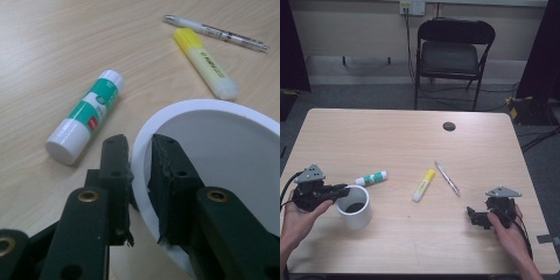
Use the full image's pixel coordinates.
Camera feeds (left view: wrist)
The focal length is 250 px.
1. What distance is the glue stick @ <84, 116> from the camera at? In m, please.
0.201 m
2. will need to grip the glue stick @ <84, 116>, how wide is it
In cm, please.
2.6 cm
